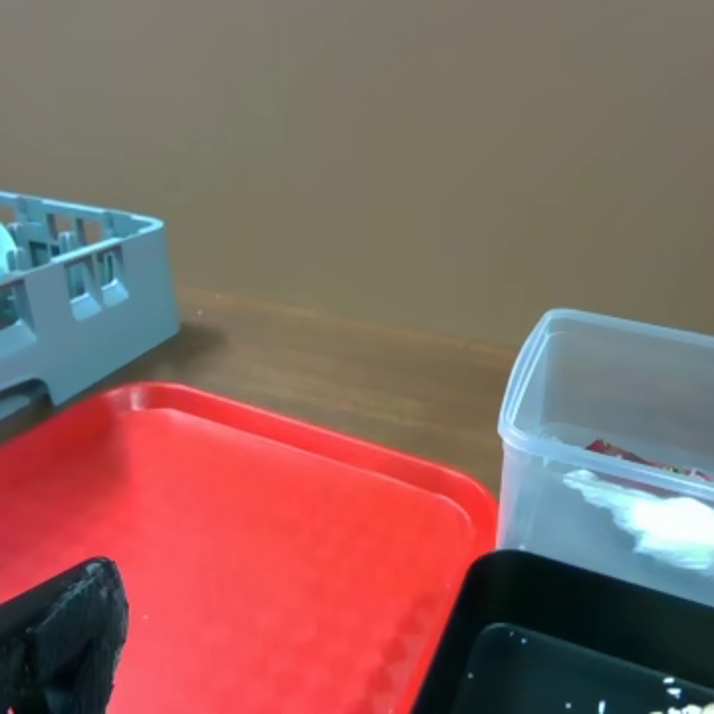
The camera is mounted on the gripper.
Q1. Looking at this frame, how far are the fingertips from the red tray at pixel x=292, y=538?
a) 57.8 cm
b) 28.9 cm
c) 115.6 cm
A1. b

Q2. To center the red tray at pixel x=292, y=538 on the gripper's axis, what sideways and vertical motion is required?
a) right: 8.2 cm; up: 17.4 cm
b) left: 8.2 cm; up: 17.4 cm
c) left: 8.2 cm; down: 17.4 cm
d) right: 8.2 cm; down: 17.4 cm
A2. c

